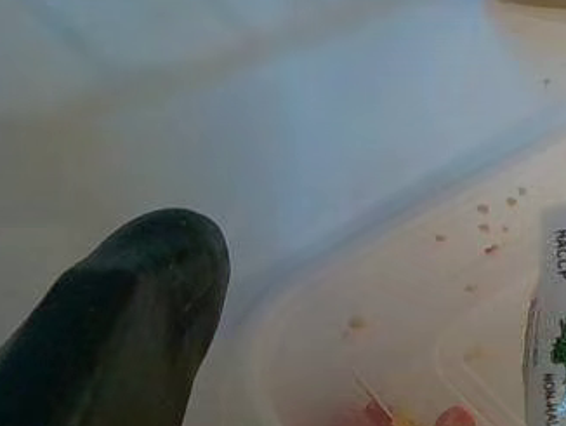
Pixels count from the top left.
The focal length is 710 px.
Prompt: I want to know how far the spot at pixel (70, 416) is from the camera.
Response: The camera is 6.4 cm from the spot at pixel (70, 416).

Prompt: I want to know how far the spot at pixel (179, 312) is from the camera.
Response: The camera is 8.8 cm from the spot at pixel (179, 312).

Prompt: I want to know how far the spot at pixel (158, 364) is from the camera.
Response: The camera is 8.1 cm from the spot at pixel (158, 364).

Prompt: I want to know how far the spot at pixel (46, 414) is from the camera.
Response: The camera is 6.4 cm from the spot at pixel (46, 414).

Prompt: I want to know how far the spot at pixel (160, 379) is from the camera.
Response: The camera is 8.2 cm from the spot at pixel (160, 379).

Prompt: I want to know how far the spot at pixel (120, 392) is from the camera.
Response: The camera is 7.1 cm from the spot at pixel (120, 392).

